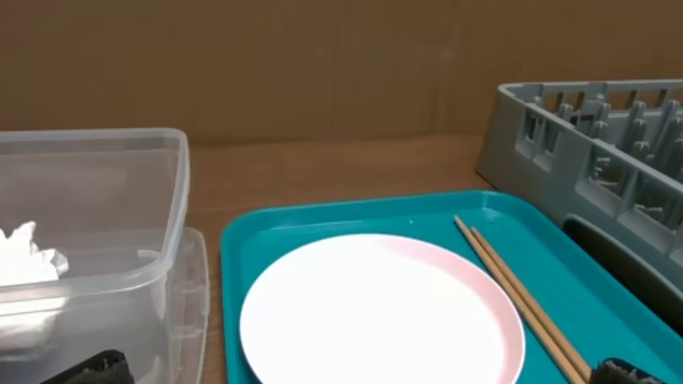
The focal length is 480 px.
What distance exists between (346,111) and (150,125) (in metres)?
0.238

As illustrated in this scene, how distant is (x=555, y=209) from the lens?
450 millimetres

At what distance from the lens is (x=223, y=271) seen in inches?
14.43

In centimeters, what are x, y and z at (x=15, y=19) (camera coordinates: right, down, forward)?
(-32.9, -17.4, 50.1)

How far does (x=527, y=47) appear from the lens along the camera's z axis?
64.1cm

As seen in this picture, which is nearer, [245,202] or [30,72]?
[245,202]

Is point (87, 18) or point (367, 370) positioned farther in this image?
point (87, 18)

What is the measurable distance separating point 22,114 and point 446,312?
505mm

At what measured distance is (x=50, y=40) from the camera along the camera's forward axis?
0.516 m

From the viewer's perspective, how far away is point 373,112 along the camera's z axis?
63.1 centimetres

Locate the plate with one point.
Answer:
(377, 328)

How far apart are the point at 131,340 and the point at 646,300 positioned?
360 mm

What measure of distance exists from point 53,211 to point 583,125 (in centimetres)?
57.6

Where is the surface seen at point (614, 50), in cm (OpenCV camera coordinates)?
(39.4, -20.4, 67.4)

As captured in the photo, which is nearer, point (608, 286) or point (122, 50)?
point (608, 286)

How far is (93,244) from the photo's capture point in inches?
15.36

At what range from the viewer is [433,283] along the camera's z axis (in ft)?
1.209

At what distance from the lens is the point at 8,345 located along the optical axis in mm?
218
